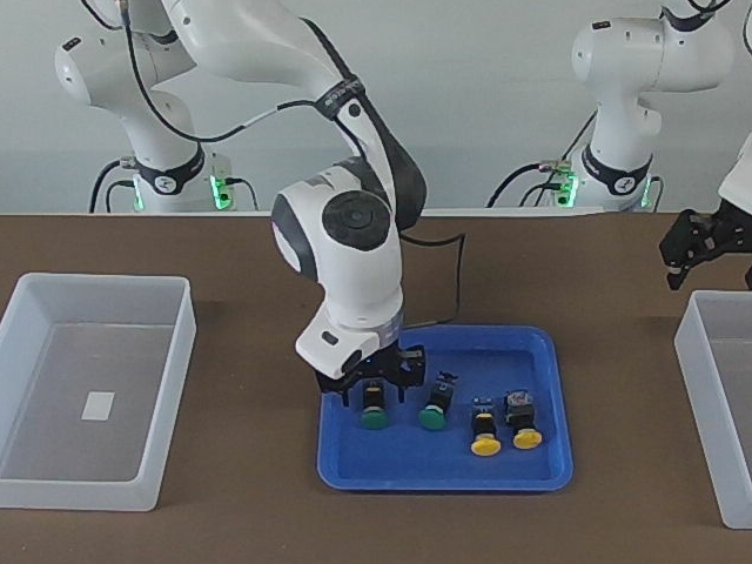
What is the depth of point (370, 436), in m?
0.991
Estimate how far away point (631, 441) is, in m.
0.996
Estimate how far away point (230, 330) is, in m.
1.095
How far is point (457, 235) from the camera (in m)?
1.223
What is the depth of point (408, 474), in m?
0.953
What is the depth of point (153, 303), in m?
1.070
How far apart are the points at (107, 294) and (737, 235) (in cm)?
83.6
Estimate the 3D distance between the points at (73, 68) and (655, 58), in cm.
87.6
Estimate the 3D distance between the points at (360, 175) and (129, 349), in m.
0.488
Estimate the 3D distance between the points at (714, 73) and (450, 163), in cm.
89.5
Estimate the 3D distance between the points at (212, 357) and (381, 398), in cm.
26.5
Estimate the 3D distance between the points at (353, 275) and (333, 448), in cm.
31.4
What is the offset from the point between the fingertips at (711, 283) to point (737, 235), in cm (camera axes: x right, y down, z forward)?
-1.0, -4.1, -8.3
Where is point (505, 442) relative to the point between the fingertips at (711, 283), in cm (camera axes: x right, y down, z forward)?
-20.6, 20.0, 17.2
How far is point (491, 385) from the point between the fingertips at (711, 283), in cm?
34.2
